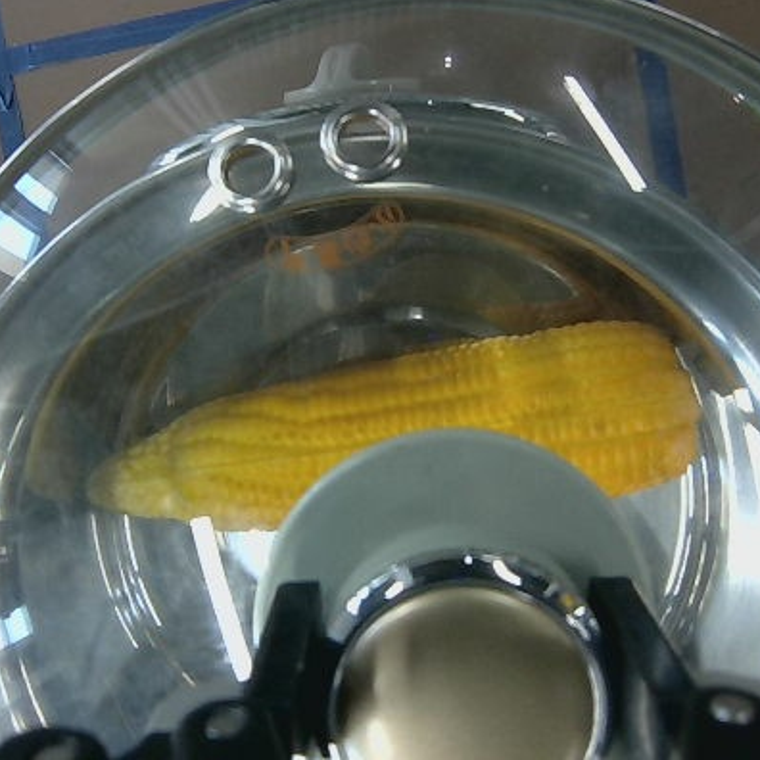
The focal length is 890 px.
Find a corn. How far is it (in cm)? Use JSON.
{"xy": [402, 413], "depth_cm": 24.8}
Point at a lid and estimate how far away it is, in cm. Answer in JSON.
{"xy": [58, 473], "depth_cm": 22.9}
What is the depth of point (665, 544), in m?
0.26
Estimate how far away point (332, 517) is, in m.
0.16
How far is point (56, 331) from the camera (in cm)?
21.2
